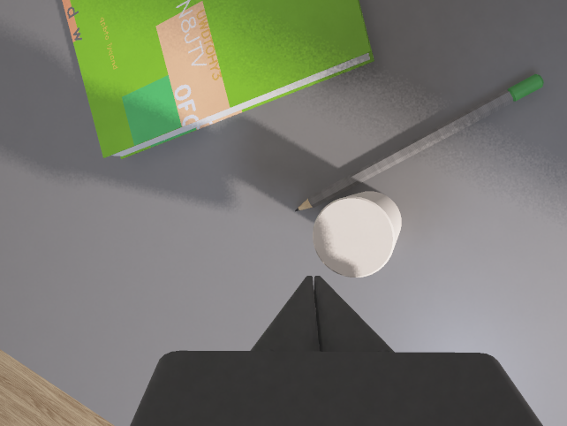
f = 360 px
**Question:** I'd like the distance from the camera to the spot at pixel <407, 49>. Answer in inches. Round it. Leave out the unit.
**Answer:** 8

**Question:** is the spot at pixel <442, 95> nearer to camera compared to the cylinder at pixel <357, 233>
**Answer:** no

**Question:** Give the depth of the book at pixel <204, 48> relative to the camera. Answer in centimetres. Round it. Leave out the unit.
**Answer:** 22

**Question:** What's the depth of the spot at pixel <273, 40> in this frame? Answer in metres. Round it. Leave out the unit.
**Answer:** 0.20

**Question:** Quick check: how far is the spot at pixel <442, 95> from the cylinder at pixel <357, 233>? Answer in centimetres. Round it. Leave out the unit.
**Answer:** 10

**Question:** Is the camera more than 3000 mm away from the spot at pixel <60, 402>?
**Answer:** no

